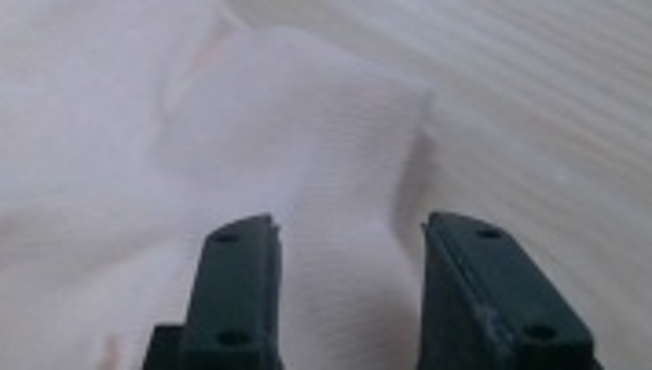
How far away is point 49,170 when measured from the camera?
0.160 m

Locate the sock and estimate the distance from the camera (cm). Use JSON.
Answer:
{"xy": [60, 144], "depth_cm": 16.5}

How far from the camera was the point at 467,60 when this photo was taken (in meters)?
0.186

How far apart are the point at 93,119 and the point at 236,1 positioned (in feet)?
0.171

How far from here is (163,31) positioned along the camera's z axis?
186 mm

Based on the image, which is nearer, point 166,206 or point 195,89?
point 166,206

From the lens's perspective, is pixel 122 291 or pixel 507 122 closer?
pixel 122 291

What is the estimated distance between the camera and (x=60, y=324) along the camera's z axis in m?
0.126

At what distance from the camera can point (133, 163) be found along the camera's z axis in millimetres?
161

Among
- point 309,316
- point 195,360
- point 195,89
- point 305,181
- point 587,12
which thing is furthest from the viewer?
point 587,12

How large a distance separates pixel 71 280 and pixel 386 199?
0.056 m

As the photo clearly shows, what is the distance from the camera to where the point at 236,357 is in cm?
7.2

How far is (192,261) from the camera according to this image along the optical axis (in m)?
0.134

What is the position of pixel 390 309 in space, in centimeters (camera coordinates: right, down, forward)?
(0.9, 1.8, 11.7)

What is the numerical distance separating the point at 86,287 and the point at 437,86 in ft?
0.294

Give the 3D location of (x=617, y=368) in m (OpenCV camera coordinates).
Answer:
(0.048, 0.031, 0.134)

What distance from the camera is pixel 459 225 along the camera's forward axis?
0.098 m

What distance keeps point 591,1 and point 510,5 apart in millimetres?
19
